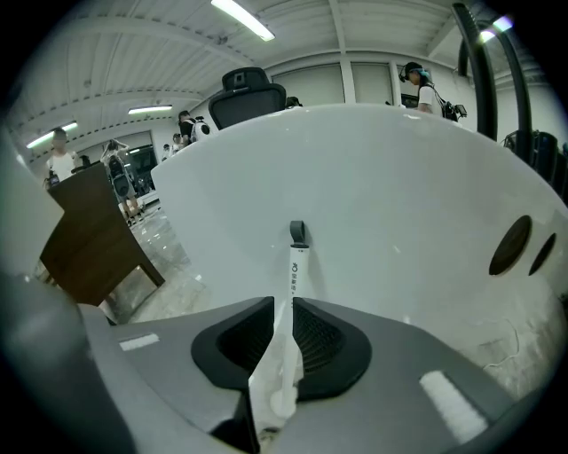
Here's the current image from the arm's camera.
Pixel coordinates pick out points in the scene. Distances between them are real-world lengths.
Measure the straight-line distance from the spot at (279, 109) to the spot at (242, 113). Around 9 in.
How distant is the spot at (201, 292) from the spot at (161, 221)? Around 73 in.
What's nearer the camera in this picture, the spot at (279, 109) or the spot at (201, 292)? The spot at (201, 292).
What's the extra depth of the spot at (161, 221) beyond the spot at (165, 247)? Around 25 in.
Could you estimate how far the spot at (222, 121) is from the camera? Around 28 in.
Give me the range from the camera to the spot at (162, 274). Around 27 in.
